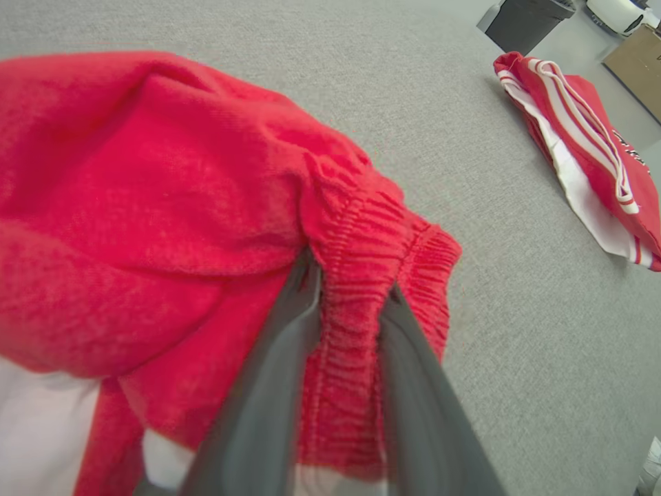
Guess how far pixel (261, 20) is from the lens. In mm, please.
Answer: 243 millimetres
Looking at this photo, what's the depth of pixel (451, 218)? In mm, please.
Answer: 215 millimetres
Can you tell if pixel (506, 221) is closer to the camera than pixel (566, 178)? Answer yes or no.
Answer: Yes
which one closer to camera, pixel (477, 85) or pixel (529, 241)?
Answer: Pixel (529, 241)
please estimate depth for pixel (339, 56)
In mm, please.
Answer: 251 millimetres
